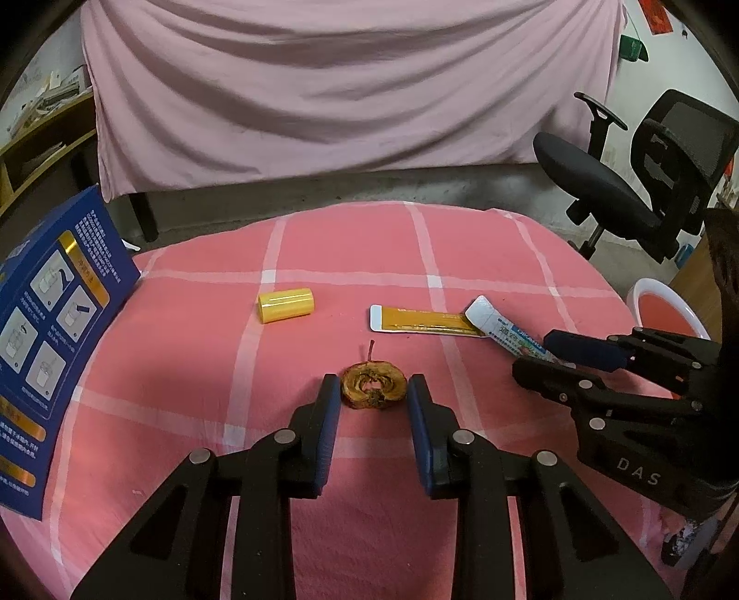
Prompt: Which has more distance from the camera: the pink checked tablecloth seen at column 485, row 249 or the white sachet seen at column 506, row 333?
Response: The pink checked tablecloth.

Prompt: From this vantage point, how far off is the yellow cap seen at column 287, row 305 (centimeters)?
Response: 14.4 cm.

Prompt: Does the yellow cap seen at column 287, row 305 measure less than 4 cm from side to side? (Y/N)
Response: Y.

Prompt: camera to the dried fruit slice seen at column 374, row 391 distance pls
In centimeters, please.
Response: 12.0 cm.

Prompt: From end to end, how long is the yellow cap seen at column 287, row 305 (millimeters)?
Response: 31 mm.

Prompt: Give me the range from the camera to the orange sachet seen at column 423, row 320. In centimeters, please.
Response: 15.7 cm.

